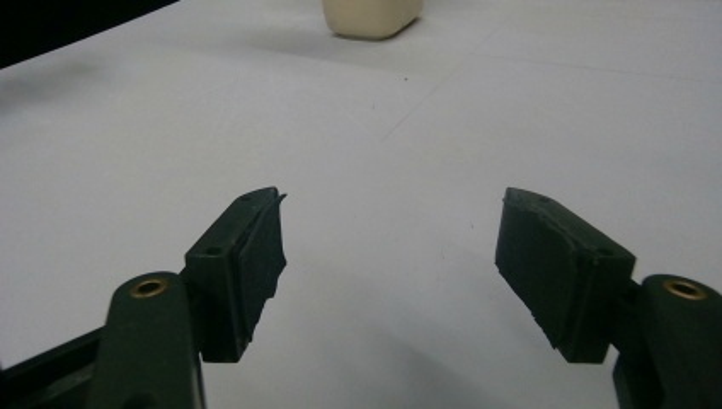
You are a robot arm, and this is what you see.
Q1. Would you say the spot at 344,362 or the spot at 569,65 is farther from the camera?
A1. the spot at 569,65

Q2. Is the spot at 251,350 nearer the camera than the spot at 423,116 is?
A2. yes

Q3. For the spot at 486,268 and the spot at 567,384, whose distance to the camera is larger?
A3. the spot at 486,268

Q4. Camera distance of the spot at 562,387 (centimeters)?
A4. 11.8 centimeters

